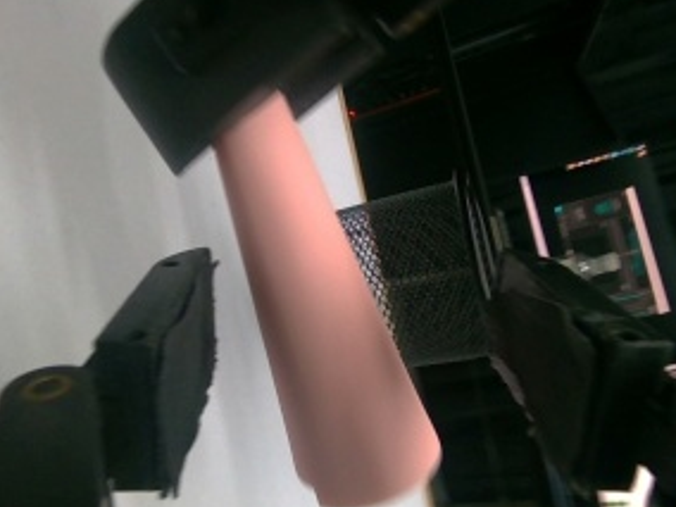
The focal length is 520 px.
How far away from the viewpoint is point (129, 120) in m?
0.17

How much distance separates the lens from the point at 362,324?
3.63 inches

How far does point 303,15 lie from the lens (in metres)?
0.07

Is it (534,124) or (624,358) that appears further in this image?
(534,124)

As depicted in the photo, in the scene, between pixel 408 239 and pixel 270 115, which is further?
pixel 408 239

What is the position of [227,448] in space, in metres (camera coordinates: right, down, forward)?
(-0.041, 0.072, 0.187)

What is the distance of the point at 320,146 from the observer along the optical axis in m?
0.38

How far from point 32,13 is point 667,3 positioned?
2730mm

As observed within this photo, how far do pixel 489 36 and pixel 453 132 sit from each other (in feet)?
2.89

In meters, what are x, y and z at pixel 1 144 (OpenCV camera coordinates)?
(-0.085, -0.028, 0.125)

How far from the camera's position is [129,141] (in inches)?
6.81

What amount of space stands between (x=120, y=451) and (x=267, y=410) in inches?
6.33

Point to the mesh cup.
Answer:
(412, 277)

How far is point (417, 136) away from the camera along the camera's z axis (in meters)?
1.85

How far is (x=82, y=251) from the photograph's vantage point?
0.467 ft

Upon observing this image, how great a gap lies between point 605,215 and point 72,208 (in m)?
1.65

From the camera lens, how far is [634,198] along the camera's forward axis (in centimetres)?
153.2

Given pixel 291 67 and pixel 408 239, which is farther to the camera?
pixel 408 239
